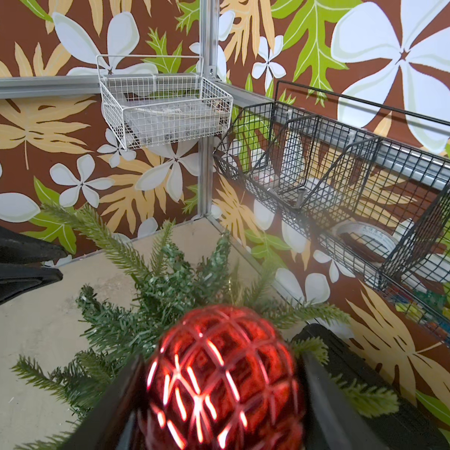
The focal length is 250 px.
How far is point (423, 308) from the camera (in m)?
0.283
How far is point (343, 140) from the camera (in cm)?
40.1
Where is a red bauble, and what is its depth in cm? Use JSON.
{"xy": [225, 396], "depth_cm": 6.6}
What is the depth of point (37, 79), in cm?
49.1
